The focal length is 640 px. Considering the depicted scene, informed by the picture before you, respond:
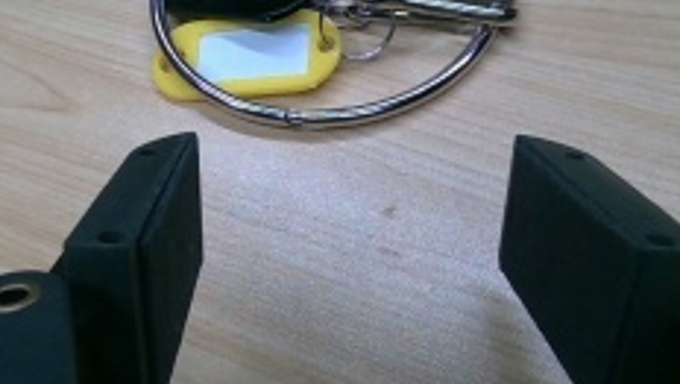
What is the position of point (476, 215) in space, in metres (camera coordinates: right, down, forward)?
(0.027, 0.005, 0.130)

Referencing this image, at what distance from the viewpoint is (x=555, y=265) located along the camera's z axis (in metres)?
0.086

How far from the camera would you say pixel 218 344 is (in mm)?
121

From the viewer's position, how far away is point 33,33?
172mm

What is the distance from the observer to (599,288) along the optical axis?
7.7 cm

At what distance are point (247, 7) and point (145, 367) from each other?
10.1 cm

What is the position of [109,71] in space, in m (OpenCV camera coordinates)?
(-0.060, -0.031, 0.161)

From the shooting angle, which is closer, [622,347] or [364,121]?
[622,347]

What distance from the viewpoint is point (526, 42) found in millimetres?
151

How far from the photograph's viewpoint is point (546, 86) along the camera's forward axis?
14.4 centimetres

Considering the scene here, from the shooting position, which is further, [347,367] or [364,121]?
[364,121]

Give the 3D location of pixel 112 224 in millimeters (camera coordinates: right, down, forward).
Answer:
(-26, 4, 72)

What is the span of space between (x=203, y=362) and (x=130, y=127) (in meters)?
0.062

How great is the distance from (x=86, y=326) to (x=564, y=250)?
2.31 inches

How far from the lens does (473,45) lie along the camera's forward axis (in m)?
0.146

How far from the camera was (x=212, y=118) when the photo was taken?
0.149m

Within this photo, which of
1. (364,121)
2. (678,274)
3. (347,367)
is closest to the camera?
(678,274)

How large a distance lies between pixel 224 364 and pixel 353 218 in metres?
0.038

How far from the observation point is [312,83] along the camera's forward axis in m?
0.145

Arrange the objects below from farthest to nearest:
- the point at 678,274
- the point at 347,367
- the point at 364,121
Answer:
1. the point at 364,121
2. the point at 347,367
3. the point at 678,274

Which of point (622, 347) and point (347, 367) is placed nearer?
point (622, 347)
